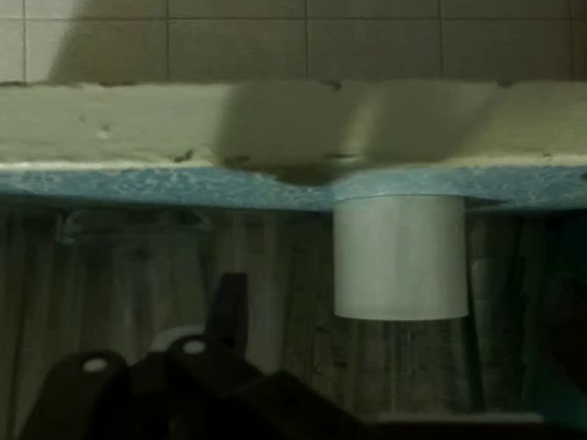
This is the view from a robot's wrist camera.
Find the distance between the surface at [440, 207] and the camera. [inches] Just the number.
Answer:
8.5
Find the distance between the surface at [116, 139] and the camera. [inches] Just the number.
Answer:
5.4
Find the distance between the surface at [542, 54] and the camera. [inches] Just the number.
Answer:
17.8
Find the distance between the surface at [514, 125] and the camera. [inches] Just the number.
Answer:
5.7
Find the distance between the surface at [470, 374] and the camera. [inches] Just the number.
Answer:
15.0
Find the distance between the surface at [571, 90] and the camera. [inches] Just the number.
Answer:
5.8
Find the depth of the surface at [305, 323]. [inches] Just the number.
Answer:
15.3
